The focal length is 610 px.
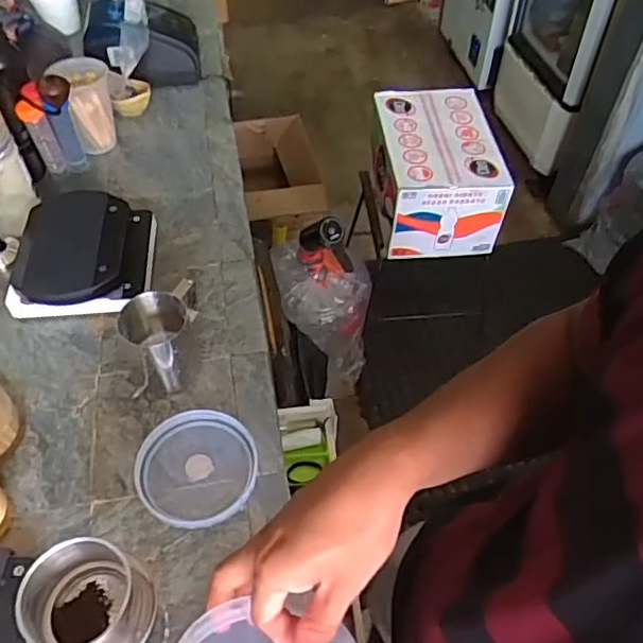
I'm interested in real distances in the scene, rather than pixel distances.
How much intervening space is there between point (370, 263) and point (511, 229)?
698 mm

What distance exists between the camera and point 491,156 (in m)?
1.513

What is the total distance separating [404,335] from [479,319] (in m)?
0.348

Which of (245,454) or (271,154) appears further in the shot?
(271,154)

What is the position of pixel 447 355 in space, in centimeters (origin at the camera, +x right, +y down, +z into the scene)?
(39.5, 10.8, 192.5)

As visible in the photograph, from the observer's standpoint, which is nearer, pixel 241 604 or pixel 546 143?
pixel 241 604

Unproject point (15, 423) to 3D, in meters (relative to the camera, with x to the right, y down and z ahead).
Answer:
(-0.311, 0.104, 0.622)

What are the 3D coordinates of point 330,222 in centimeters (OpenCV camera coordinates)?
(2.0, -21.9, 135.0)

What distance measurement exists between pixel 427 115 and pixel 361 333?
2.077 ft

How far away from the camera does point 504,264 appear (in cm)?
219.0

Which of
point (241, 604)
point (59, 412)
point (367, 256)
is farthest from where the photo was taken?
point (367, 256)

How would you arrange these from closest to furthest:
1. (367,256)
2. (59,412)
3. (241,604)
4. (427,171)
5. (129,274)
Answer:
(241,604)
(59,412)
(129,274)
(427,171)
(367,256)

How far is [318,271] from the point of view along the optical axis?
153.9 cm

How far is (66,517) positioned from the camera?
0.588m

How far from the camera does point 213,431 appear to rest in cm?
64.1

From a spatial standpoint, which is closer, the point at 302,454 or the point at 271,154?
the point at 302,454

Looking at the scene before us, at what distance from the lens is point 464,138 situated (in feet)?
5.220

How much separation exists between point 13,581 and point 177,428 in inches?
7.72

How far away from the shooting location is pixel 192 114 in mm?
1008

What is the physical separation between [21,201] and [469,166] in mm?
1019

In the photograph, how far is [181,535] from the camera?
578mm

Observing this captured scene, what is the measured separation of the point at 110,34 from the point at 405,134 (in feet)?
2.684

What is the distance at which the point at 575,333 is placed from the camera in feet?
1.428
